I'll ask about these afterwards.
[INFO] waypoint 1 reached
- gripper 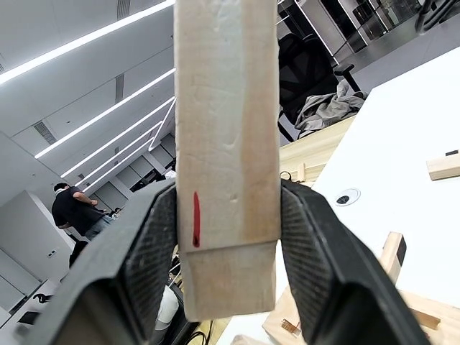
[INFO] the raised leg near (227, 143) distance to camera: 0.082 m
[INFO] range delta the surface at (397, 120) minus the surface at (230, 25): 0.503 m
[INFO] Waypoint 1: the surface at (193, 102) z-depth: 0.082 m
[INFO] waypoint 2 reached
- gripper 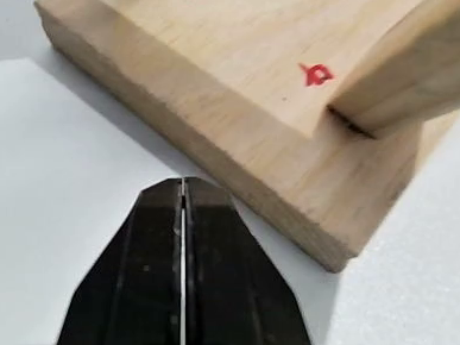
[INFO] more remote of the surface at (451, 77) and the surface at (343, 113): the surface at (343, 113)
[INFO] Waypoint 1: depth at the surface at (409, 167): 0.429 m
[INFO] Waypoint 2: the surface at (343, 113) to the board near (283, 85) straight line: 0.020 m
